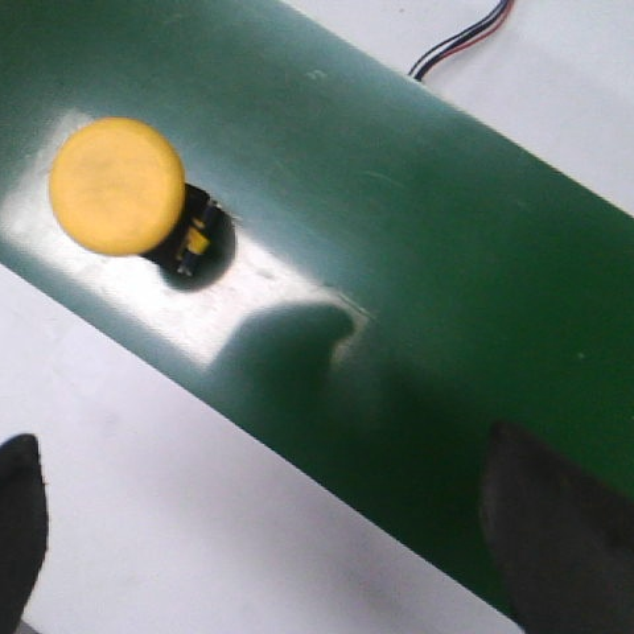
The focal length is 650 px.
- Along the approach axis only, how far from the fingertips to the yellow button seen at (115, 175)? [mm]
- Approx. 55 mm.
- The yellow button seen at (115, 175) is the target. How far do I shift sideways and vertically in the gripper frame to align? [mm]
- Left: 37 mm; up: 45 mm.
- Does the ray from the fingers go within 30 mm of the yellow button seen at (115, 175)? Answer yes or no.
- No.
